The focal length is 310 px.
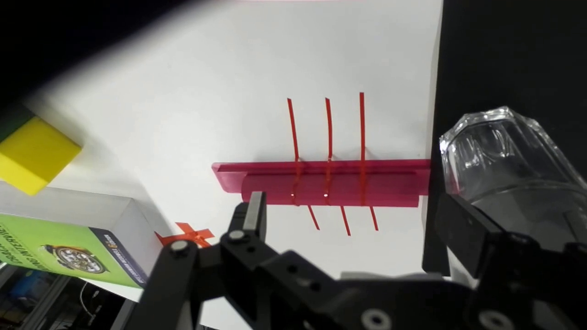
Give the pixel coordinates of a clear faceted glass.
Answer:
(500, 155)

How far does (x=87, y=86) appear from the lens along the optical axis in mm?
263

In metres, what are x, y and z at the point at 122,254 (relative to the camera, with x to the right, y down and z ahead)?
(-0.204, 0.111, 0.386)

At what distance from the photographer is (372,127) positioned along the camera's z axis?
23.5 centimetres

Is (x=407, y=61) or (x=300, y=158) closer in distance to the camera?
(x=407, y=61)

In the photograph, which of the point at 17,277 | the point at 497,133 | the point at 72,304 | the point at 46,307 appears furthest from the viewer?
the point at 17,277

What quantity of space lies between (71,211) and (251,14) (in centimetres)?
32.6

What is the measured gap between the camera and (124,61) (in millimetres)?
237

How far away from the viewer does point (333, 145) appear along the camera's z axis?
256 millimetres

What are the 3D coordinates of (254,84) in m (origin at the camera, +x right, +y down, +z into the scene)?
(-0.025, -0.059, 0.229)

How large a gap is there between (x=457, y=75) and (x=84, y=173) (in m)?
0.379

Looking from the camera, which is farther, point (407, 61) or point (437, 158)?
point (437, 158)

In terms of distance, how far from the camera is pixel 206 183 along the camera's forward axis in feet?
1.071

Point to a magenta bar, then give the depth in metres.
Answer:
(383,188), 0.252 metres

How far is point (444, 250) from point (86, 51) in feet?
1.209

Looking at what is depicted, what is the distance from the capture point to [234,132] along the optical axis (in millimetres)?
267

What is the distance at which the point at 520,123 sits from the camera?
19.3 cm

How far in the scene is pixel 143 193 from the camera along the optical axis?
0.364 m

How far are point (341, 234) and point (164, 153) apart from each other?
204 mm
